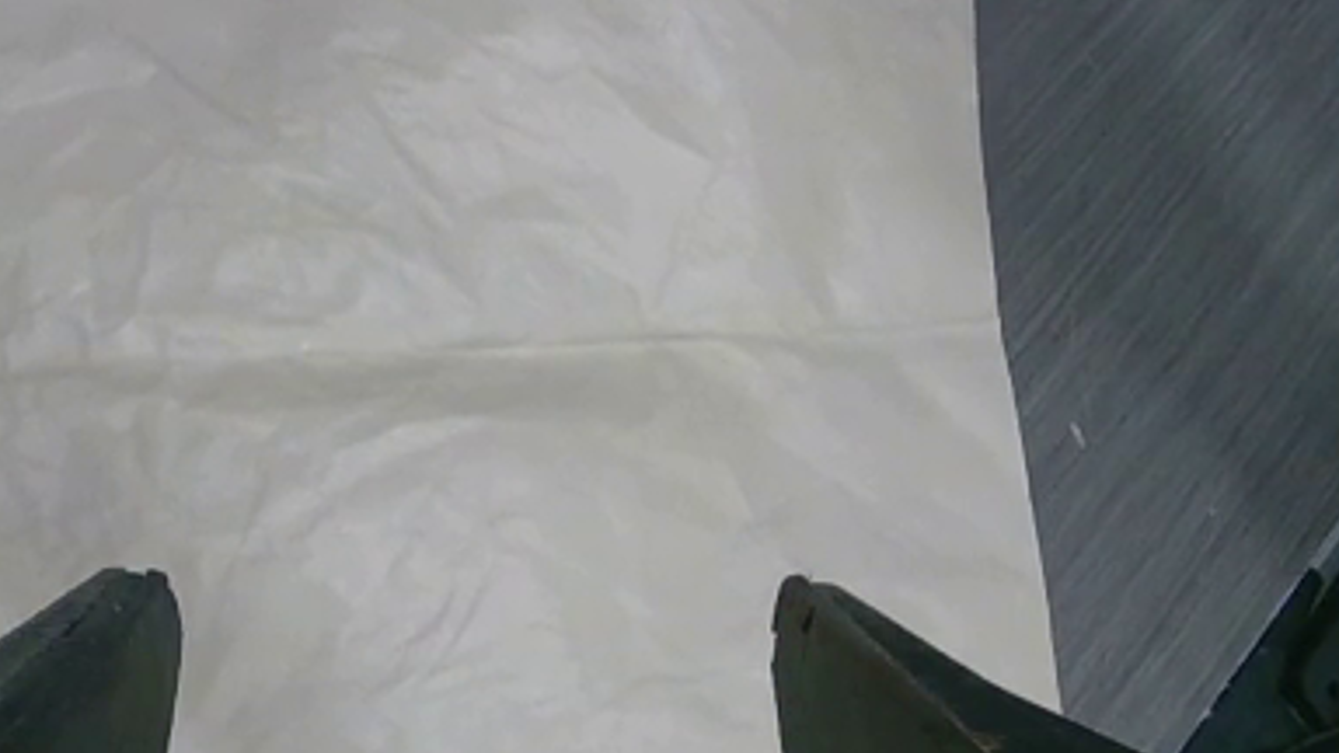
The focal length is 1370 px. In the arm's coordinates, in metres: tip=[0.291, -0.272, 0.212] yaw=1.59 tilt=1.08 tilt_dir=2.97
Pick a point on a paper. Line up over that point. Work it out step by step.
Paper: at (294, 99)
Going straight down, the gripper lands at: (216, 639)
Offset right in the image ≈ 0.015 m
Offset up in the image ≈ 0.137 m
Image right, in the arm's axes = (cos(yaw), sin(yaw)) = (cos(1.59), sin(1.59)) = (-0.019, 1.000)
Image up, in the arm's axes = (-sin(yaw), cos(yaw)) = (-1.000, -0.019)
Move = offset right × image right + offset up × image up = 0.015 × (-0.019, 1.000) + 0.137 × (-1.000, -0.019) = (-0.137, 0.012) m
New position = tip + move = (0.291, -0.272) + (-0.137, 0.012) = (0.154, -0.260) m
Length of the move = √((-0.137)² + 0.012²) = 0.138 m
Lined up before moving (within 0.02 m)? 0.138 ≥ 0.02, so no
